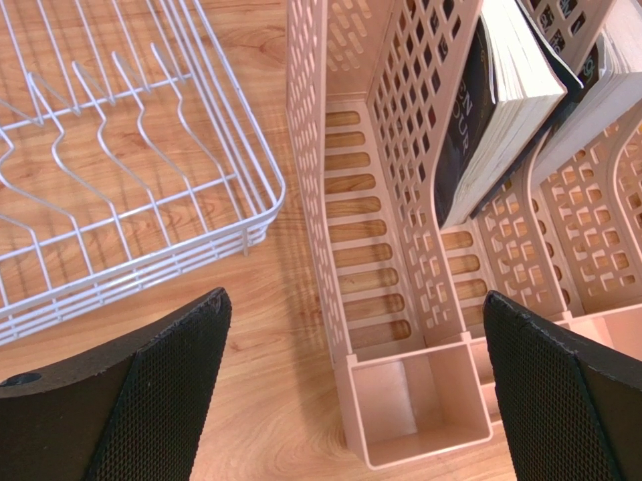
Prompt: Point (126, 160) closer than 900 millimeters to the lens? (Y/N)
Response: Y

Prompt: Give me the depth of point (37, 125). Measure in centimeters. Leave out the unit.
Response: 39

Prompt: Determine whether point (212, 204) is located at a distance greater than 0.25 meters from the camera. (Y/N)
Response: Y

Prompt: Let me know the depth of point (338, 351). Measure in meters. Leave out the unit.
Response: 0.32

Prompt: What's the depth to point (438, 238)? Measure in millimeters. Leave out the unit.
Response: 307

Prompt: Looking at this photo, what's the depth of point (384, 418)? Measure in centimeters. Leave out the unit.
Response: 35

